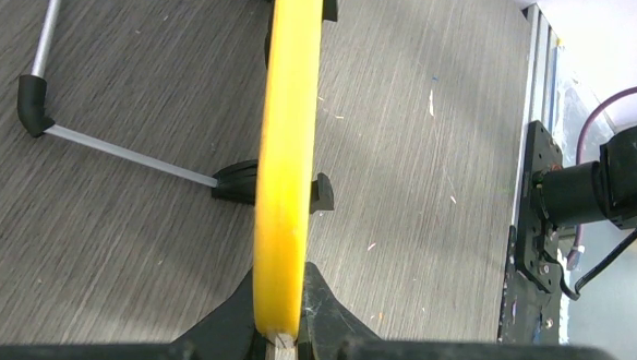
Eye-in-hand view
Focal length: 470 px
Depth estimate for the surface at (279,148), please.
Answer: 0.067 m
How far is the surface at (346,332) from me, looking through this camera?
Answer: 0.087 m
How far back from the lens is the surface at (532,291)?
Answer: 0.482 m
Can you tell how far the surface at (132,139) is from the camera?
Answer: 0.232 m
How far away from the viewer does the surface at (413,123) sit?
Answer: 0.409 m
Which has the larger depth value, the surface at (17,0) or the surface at (411,299)?
Answer: The surface at (411,299)
What's the as-the-crow-flies distance from the surface at (532,291) to the surface at (132,139)?
Answer: 0.420 m
